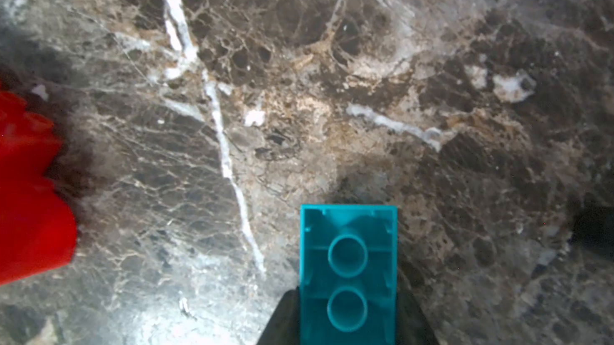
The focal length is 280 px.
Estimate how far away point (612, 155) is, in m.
0.114
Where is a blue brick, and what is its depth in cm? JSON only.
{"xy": [348, 235], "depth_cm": 8.9}
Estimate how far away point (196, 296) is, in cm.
11.7
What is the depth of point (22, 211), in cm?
10.4
